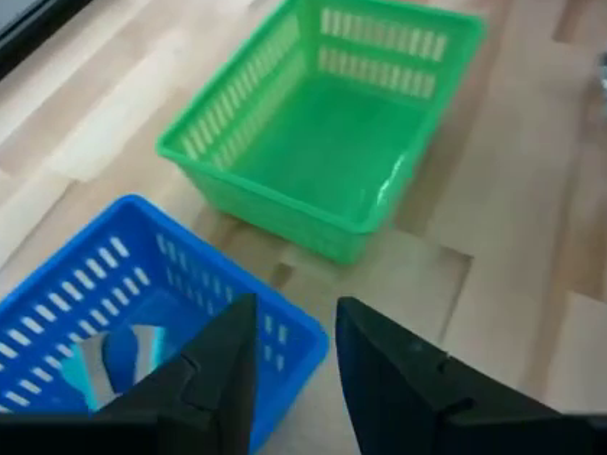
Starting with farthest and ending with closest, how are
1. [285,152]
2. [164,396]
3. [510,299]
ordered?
[285,152] → [510,299] → [164,396]

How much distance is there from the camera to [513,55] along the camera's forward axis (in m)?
0.326

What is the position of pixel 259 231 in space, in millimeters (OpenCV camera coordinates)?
(-25, 2, 257)

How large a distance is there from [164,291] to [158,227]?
0.052m

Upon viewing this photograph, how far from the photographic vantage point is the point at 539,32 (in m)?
0.338

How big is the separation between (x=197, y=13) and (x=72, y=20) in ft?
0.363

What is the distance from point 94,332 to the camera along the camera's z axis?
213mm

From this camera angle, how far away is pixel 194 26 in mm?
366

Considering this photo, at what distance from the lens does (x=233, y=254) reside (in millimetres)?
249

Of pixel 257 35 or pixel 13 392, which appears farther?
pixel 257 35

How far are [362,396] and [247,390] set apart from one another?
0.069 ft

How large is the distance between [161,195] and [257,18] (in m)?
0.180

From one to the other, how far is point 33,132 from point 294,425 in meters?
0.263

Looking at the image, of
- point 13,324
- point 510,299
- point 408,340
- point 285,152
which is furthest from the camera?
point 285,152

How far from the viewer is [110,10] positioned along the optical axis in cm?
38.5

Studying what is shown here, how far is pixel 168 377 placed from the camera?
0.065 meters

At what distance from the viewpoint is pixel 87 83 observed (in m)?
0.335

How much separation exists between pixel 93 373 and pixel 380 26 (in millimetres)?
242

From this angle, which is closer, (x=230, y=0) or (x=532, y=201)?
(x=532, y=201)

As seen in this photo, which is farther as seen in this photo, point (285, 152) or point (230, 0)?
point (230, 0)

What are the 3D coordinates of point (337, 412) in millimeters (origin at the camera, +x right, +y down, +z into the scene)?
(14, 80, 204)

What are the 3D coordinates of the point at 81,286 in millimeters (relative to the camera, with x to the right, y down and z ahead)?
(-98, 26, 197)

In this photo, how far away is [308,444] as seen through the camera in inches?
7.76
